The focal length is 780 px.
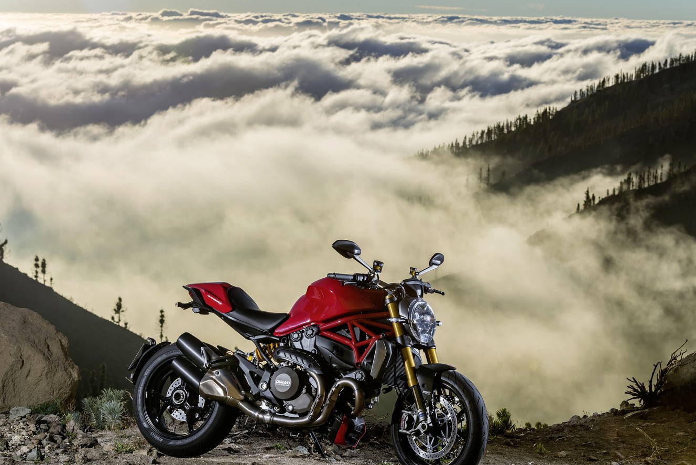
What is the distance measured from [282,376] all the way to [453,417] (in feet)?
5.07

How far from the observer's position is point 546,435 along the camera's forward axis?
36.2 feet

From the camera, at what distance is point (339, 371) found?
6.67m

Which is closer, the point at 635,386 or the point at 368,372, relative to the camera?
the point at 368,372

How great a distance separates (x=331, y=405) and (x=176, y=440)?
6.78ft

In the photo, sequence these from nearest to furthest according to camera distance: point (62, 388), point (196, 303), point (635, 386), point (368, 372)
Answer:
point (368, 372) < point (196, 303) < point (62, 388) < point (635, 386)

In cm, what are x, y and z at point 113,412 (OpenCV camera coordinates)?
(-270, 207, 906)

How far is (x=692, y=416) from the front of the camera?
441 inches

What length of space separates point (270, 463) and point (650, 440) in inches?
218

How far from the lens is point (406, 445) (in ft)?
21.7

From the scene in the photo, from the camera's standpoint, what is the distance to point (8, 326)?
977 centimetres

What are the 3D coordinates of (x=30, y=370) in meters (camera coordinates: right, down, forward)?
(-3.86, 1.68, 9.58)

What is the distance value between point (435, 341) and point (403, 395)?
0.53 metres

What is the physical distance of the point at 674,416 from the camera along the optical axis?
37.2 feet

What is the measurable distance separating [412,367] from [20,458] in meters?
4.17

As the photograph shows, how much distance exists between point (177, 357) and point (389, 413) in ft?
8.90

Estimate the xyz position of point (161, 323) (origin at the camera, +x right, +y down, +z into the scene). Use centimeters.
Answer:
(-1749, 855, 7360)

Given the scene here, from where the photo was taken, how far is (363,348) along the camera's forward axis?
21.6 feet

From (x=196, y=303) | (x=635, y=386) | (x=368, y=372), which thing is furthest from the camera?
(x=635, y=386)

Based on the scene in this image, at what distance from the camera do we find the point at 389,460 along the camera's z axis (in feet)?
27.7

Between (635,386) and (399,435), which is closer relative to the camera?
(399,435)

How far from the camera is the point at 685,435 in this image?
1047cm

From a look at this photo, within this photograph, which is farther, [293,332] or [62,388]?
[62,388]
